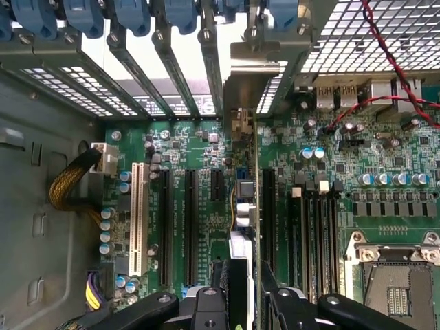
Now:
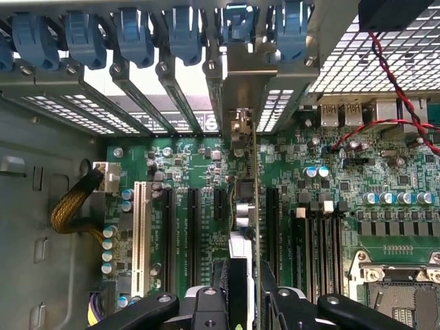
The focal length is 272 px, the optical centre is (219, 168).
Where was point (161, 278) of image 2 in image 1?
[158, 258]
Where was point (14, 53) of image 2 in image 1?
[13, 23]
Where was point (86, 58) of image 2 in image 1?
[83, 25]
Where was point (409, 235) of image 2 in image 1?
[404, 216]
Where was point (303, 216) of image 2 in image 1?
[299, 195]
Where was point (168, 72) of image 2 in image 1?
[164, 42]
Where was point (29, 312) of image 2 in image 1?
[27, 285]
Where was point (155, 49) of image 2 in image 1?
[152, 17]
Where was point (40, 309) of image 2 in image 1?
[39, 283]
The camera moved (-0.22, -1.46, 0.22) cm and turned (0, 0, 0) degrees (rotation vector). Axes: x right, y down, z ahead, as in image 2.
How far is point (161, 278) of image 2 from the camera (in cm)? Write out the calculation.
Match in image 1: (158, 258)
Lens distortion: small
With the camera's turn undone = (158, 258) rotated by (0, 0, 0) degrees = (158, 258)
Shift in y = 258 - 278 = -20 px
Pixels from centre = 258 - 168 = 90 px
Depth = (focal length * move down - pixels from centre * move ahead) / shift = (272 * (-1.46) - 90 * 0.22) / (-20) = (-397.12 - 19.8) / (-20) = -416.92 / (-20) = 20.8 cm
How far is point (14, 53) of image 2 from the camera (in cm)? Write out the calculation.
Match in image 1: (13, 23)
Lens distortion: small
With the camera's turn undone = (13, 23) rotated by (0, 0, 0) degrees = (13, 23)
Shift in y = 23 - 53 = -30 px
Pixels from centre = 23 - 168 = -145 px
Depth = (focal length * move down - pixels from centre * move ahead) / shift = (272 * (-1.46) - (-145) * 0.22) / (-30) = (-397.12 - (-31.9)) / (-30) = -365.22 / (-30) = 12.2 cm
